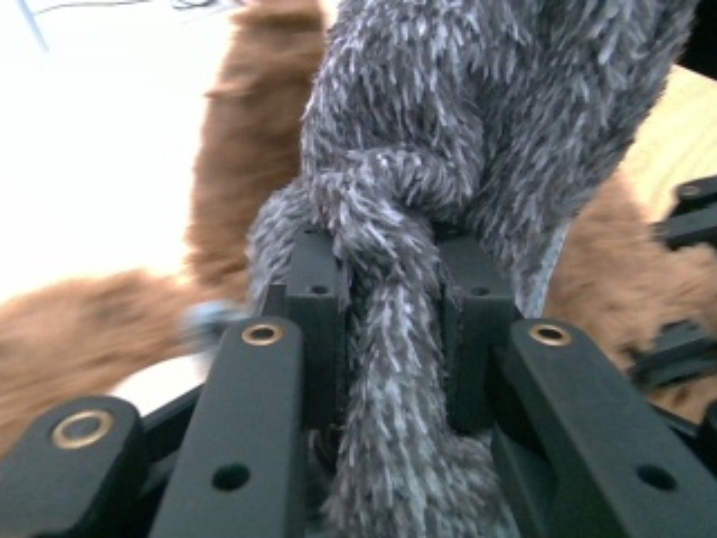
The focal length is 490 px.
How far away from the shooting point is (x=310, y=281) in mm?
87

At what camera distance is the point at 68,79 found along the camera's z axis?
369 millimetres

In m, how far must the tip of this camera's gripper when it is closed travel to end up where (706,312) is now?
0.126

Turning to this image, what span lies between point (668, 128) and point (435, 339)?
13.14 inches

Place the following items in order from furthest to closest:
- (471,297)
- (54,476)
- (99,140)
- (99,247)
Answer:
(99,140)
(99,247)
(471,297)
(54,476)

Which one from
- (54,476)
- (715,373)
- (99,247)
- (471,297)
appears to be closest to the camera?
(54,476)

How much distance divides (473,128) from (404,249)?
29 millimetres

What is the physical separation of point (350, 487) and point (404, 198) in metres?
0.054

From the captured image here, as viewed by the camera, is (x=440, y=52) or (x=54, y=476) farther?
(x=440, y=52)

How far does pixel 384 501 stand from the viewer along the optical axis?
0.259ft

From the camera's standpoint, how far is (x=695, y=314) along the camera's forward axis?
16.2cm

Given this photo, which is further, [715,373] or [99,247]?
[99,247]

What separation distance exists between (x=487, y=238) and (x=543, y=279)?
0.018 meters

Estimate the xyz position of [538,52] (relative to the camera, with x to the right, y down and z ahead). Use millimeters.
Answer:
(35, -41, 93)

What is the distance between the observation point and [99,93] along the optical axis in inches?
14.10

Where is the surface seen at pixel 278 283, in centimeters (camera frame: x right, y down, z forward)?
(-1.6, 0.3, 9.6)

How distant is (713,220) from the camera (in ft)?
0.566

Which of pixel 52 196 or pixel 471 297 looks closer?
pixel 471 297

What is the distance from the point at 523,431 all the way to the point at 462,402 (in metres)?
0.016

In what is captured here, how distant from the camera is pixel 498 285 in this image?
8.4cm

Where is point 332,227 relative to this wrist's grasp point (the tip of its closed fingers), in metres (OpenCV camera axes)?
(-0.008, -0.004, -0.009)

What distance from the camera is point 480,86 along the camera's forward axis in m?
0.095

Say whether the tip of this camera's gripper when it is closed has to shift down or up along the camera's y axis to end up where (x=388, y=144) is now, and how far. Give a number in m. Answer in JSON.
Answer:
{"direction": "up", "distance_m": 0.021}

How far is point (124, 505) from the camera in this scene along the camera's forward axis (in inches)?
2.17

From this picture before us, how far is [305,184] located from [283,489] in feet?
0.235

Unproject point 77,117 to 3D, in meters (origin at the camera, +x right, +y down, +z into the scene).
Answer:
(-0.199, -0.107, 0.338)

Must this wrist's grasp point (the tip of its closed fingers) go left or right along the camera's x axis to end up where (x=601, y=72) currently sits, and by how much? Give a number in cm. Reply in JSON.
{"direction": "right", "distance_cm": 4.2}
